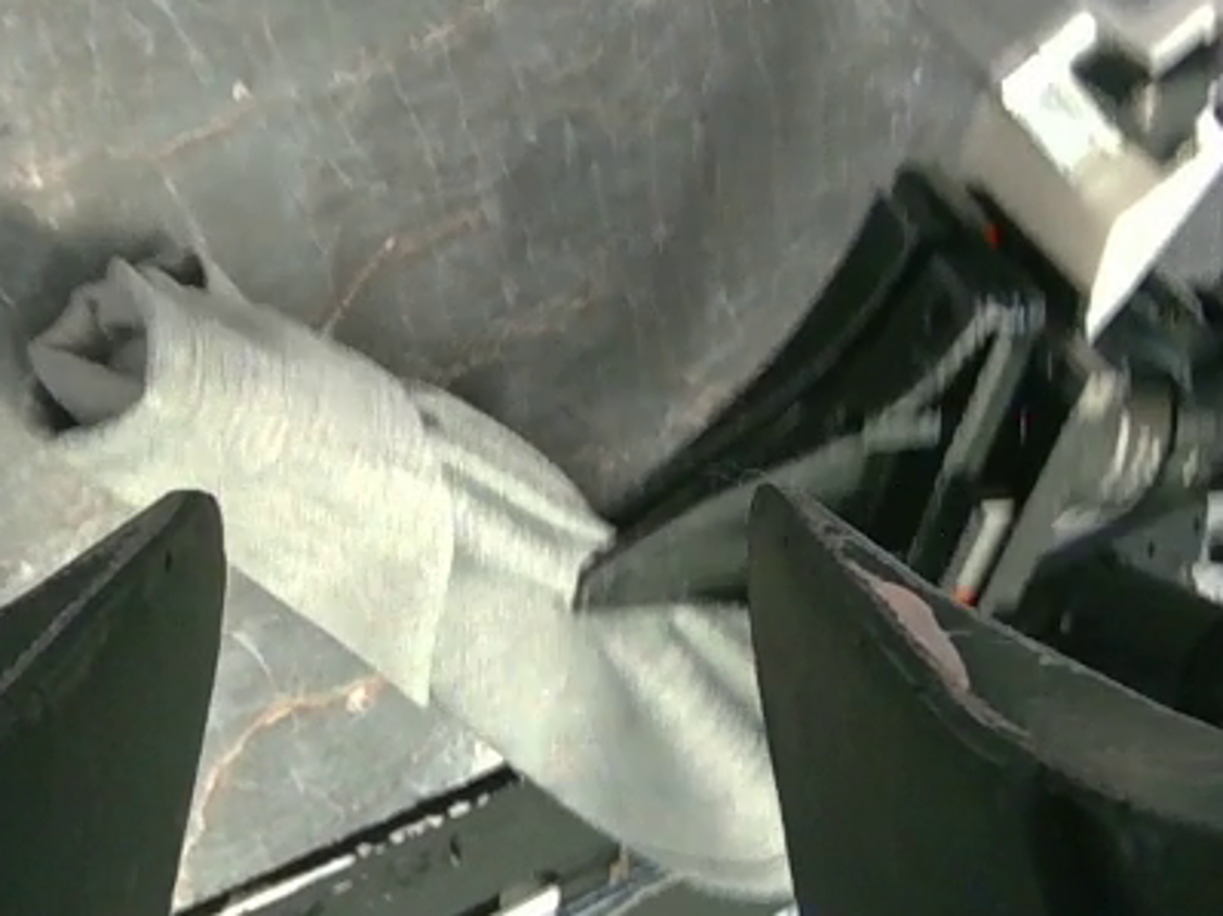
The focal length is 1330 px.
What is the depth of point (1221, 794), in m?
0.07
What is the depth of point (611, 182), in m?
0.37
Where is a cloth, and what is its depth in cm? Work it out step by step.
Location: (415, 531)
Endpoints: (374, 670), (530, 446)
Apparent span = sqrt((530 - 374)^2 + (670 - 446)^2) = 273 px
True span ≈ 6.8 cm
Depth = focal length * true span / apparent span = 1330 * 6.8 / 273 = 33.1 cm
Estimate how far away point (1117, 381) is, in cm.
27.9
